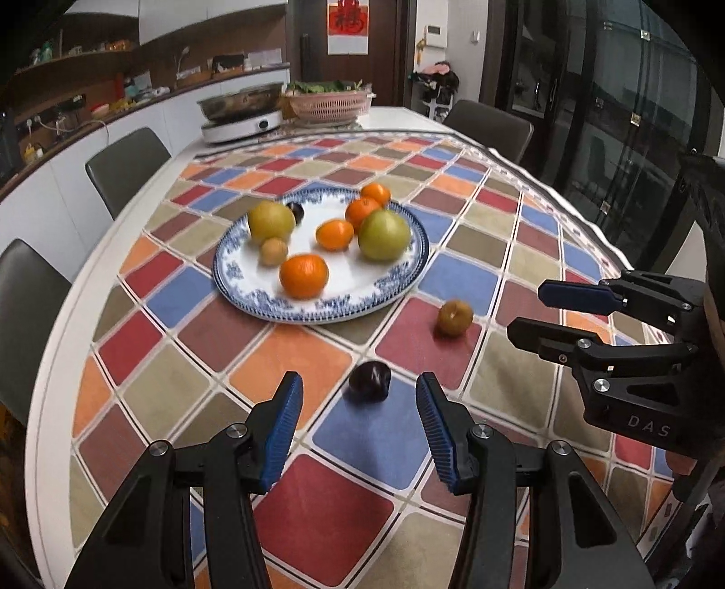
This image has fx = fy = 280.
does the blue-and-white patterned plate near (390, 281) sit closer to the lens than the dark purple plum near (369, 382) does
True or false? False
How far from the blue-and-white patterned plate near (390, 281) is the dark purple plum near (369, 382) (centimeters)? Leave out the unit. 9.8
which one closer to camera, the point at (336, 497) or the point at (337, 116)? point at (336, 497)
For this image, is the point at (328, 282) less than 40 centimeters away from the camera? True or false? True
depth of the tablecloth near (290, 358)
Answer in centimeters. Leave out the unit. 19.6
How far away does the point at (382, 392) sit from the point where this was shot (centimeters)? Leave out the unit. 16.3
